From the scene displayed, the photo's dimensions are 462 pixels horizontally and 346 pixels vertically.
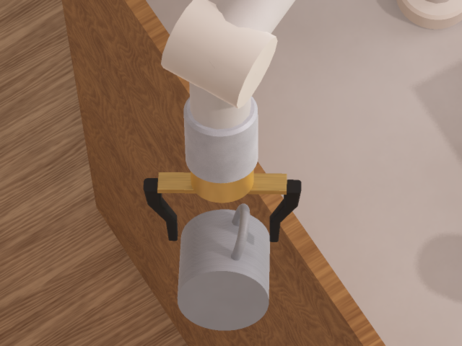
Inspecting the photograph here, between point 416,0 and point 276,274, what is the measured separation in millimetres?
385

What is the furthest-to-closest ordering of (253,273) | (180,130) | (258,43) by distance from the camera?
(180,130)
(253,273)
(258,43)

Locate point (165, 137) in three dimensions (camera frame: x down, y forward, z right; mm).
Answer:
(-44, 2576, -81)

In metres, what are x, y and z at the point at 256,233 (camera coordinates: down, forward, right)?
(0.060, 2.090, 0.026)

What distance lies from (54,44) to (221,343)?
2.462 ft

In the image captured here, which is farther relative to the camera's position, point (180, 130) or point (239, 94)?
point (180, 130)

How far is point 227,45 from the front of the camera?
1850 millimetres

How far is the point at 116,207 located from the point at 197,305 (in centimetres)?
119.2

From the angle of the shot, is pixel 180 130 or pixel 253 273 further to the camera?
pixel 180 130

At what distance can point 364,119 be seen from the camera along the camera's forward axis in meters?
2.512

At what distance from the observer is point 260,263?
2.069 meters

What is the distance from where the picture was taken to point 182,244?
82.70 inches

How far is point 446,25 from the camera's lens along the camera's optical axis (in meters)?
2.544

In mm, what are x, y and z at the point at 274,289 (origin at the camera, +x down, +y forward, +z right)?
(138, 2478, 52)

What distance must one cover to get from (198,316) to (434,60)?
600 millimetres

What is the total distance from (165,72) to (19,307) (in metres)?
1.120

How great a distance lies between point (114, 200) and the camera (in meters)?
3.241

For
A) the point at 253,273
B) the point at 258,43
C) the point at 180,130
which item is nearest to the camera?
the point at 258,43

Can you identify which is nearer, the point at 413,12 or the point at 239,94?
the point at 239,94

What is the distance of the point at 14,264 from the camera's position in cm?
342.4

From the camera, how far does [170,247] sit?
9.857ft

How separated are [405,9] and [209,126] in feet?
2.242

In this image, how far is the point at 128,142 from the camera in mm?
2840
